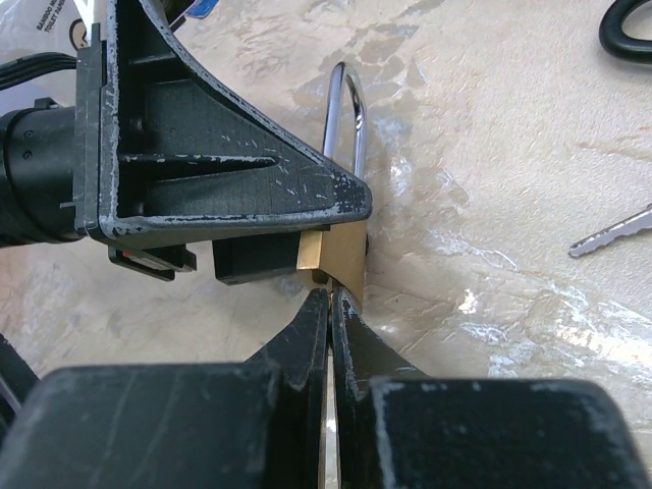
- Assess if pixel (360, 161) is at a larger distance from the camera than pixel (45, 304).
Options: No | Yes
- No
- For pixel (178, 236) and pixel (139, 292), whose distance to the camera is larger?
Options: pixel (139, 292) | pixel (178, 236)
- pixel (139, 292)
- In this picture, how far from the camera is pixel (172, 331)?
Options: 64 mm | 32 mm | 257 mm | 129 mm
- 257 mm
